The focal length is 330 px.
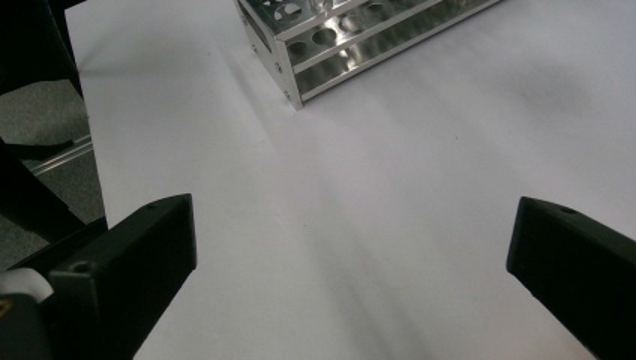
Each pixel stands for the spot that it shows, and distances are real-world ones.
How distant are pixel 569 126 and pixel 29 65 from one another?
1512mm

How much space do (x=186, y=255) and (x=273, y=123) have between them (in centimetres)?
19.2

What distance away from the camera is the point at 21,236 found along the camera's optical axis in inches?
42.62

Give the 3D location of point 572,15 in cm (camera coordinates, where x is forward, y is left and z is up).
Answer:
(27.7, -21.7, 14.0)

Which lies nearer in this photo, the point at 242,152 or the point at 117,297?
the point at 117,297

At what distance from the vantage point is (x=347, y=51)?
0.26 meters

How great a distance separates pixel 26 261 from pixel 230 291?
44.5 cm

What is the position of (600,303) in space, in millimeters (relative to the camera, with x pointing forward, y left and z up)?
(66, -58, -25)

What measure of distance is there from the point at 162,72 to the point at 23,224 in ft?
1.14

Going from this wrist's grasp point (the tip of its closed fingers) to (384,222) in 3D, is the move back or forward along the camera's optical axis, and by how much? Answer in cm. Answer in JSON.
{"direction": "forward", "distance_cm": 10.2}

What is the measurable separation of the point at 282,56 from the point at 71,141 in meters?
1.36

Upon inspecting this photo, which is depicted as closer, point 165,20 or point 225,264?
point 225,264

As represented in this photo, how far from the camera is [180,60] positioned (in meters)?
0.33

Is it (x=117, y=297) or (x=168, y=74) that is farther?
(x=168, y=74)

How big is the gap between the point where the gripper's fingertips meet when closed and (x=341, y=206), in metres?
0.11

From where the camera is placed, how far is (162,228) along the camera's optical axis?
0.08 m

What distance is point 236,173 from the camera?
0.25 meters

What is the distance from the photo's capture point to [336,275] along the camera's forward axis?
20.3 centimetres

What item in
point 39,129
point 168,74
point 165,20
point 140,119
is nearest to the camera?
point 140,119

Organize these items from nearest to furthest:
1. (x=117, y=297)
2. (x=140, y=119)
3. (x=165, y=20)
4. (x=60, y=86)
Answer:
(x=117, y=297) → (x=140, y=119) → (x=165, y=20) → (x=60, y=86)

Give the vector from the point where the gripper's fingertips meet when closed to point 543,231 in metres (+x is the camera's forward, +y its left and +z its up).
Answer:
(-0.033, -0.047, -0.006)

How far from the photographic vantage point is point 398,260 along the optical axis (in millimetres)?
201

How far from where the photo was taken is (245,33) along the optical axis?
1.090 ft

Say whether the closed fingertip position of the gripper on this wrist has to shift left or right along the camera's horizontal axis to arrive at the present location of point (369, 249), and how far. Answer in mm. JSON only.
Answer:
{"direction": "right", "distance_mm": 24}

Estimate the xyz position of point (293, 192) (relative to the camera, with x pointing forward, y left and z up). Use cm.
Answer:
(23.5, 1.8, -0.9)

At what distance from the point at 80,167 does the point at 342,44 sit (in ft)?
4.21

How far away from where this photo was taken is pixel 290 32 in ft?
0.69
